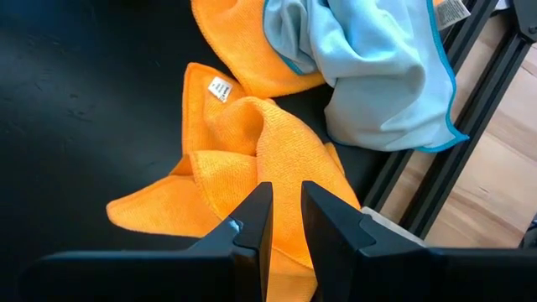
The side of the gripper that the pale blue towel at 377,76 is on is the right.
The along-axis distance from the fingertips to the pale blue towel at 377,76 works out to 5in.
